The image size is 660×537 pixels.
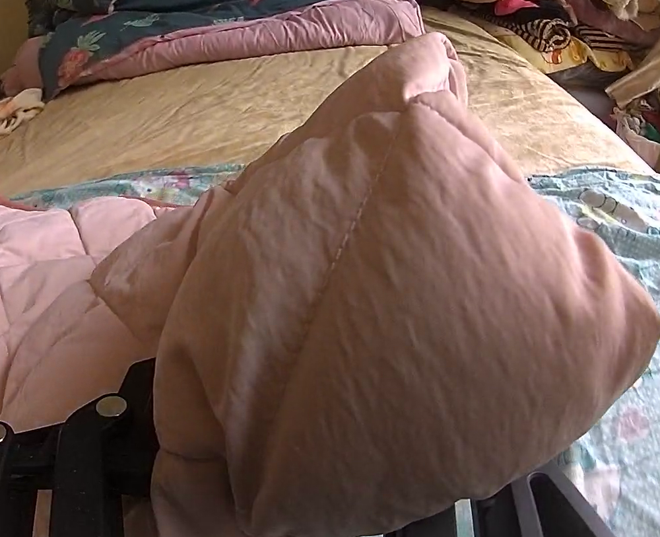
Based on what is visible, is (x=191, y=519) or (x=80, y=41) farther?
(x=80, y=41)

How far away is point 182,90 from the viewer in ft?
2.690

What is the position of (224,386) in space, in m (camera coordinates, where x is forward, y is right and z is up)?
(0.067, -0.018, -0.021)

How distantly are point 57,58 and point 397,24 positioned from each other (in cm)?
105.5

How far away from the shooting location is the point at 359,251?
6.5 cm

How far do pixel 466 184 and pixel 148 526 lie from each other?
9.2 centimetres

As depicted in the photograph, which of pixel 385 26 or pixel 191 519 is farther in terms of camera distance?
pixel 385 26

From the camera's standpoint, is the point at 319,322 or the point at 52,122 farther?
the point at 52,122

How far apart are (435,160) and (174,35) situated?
3.759 ft

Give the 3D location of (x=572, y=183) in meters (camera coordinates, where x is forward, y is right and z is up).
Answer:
(0.443, 0.315, 0.096)

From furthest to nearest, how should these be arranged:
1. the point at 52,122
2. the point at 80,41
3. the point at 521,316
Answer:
1. the point at 80,41
2. the point at 52,122
3. the point at 521,316

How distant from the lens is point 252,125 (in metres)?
0.618

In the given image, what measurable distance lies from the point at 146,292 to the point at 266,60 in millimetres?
981

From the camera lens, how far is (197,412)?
0.231 feet

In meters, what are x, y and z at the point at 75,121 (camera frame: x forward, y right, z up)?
(0.766, -0.588, 0.341)

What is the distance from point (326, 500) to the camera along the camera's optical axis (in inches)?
2.28

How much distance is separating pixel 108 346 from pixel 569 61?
156.4cm

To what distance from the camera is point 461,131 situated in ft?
0.249

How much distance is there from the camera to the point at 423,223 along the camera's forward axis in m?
0.063

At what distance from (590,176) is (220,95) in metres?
0.696

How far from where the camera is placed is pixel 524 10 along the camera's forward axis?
1087mm

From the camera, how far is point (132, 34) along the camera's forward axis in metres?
0.925

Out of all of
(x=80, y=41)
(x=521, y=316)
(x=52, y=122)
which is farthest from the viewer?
(x=80, y=41)
